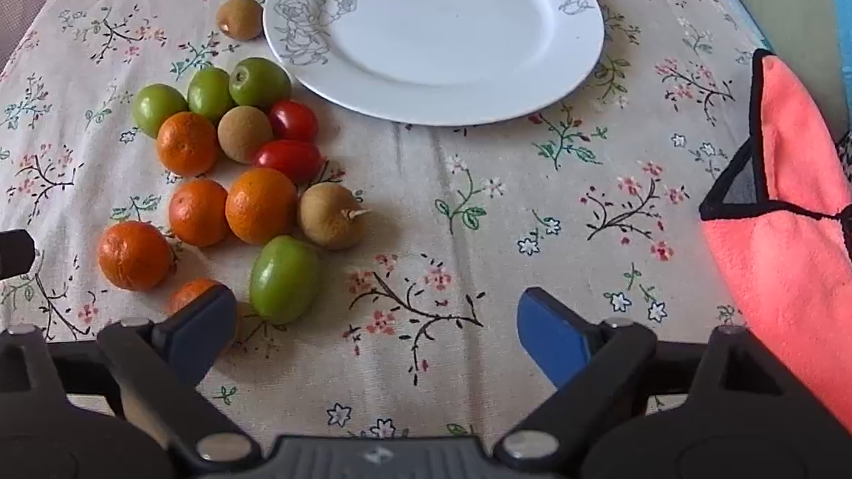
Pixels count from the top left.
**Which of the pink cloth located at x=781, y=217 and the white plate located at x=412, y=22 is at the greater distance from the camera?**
the white plate

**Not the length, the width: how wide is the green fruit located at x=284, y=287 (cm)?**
2.8 centimetres

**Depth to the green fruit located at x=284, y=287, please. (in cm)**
19.5 centimetres

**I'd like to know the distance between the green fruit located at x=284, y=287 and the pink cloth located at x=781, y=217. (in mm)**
232 millimetres

